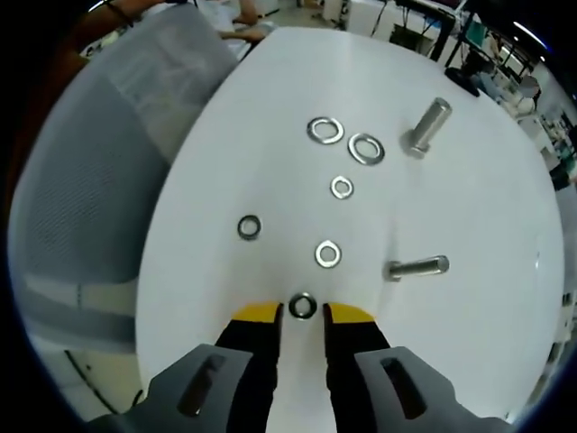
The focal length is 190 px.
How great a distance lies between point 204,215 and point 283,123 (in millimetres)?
112

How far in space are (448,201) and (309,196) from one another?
138 millimetres

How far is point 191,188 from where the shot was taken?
151 millimetres

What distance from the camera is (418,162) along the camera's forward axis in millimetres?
153

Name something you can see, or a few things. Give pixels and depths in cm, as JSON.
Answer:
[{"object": "small bolt", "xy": [416, 267], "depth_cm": 8.9}]

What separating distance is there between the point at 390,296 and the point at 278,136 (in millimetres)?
164

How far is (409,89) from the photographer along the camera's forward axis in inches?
7.61

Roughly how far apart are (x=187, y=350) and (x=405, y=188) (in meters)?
0.229

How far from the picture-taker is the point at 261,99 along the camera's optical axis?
0.182 metres

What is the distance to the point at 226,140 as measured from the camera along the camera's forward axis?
0.541 ft

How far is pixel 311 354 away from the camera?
111 millimetres

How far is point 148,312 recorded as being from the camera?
0.118m

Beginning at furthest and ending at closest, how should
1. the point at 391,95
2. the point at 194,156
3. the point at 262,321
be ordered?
the point at 391,95
the point at 194,156
the point at 262,321

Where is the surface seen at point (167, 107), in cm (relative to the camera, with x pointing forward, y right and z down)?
(16.0, -15.2, -13.4)

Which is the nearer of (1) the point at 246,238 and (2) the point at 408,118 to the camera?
(1) the point at 246,238

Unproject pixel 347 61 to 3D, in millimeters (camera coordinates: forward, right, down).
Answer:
(212, 82, -247)

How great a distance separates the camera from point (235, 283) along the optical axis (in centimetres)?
12.7

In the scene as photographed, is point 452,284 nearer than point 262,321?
No
